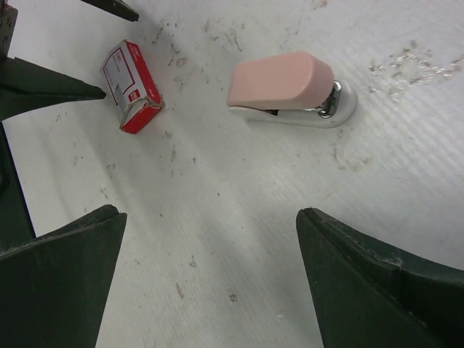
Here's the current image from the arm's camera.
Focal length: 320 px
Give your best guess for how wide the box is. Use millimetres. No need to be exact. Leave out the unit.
36
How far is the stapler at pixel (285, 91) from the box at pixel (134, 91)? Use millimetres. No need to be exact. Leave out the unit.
138
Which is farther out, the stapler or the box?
box
